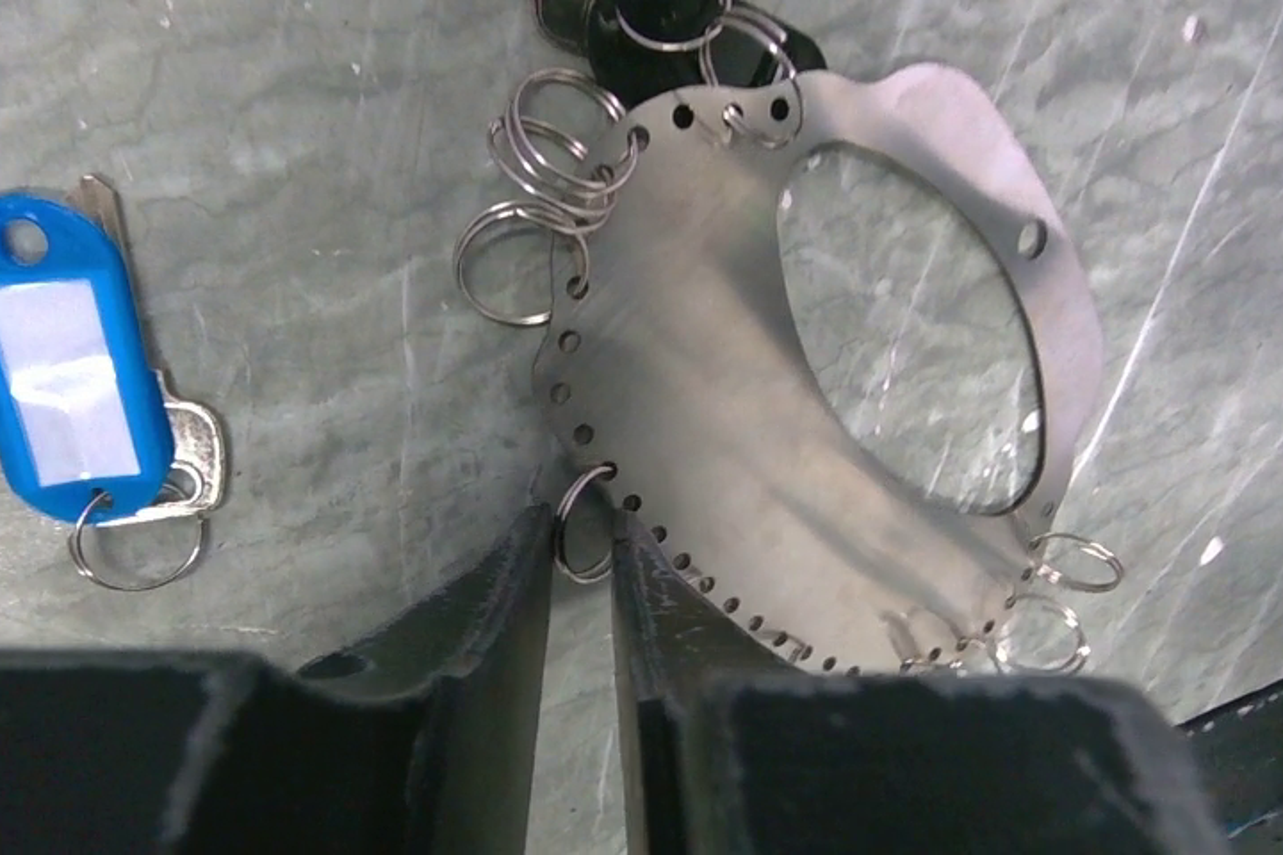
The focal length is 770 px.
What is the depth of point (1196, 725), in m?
0.280
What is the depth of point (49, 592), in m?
0.124
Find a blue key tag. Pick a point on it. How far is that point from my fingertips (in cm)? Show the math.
Where the fingertips would meet: pixel (581, 523), depth ≈ 14.9 cm
Blue key tag: pixel (40, 298), depth ≈ 10.7 cm
Ahead = object depth - fingertip depth = 10.7 - 14.9 = -4.2 cm
Right of the fingertips ≈ -7.4 cm
Down from the fingertips ≈ -3.6 cm
Straight-line distance = sqrt(ahead^2 + right^2 + down^2) = sqrt((-4.2)^2 + (-7.4)^2 + (-3.6)^2) = 9.2 cm
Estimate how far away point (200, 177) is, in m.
0.114
